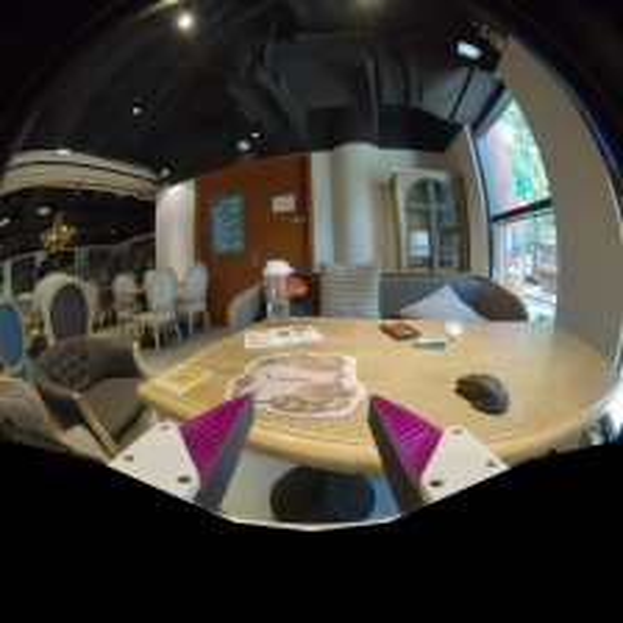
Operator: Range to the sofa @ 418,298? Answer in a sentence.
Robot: The sofa @ 418,298 appears at a camera distance of 164.4 cm.
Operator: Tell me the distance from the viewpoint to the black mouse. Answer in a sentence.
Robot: The black mouse sits 29.0 cm from the camera.
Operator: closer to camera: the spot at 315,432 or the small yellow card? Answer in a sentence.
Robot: Of the spot at 315,432 and the small yellow card, nearest the camera position is the spot at 315,432.
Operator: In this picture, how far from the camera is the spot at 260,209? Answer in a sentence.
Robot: In this image, the depth of the spot at 260,209 is roughly 316.8 cm.
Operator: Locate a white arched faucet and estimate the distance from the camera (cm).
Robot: I don't see a white arched faucet.
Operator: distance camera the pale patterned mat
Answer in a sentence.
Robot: The distance from the camera to the pale patterned mat is 42.7 cm.
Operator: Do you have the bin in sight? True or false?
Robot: False.
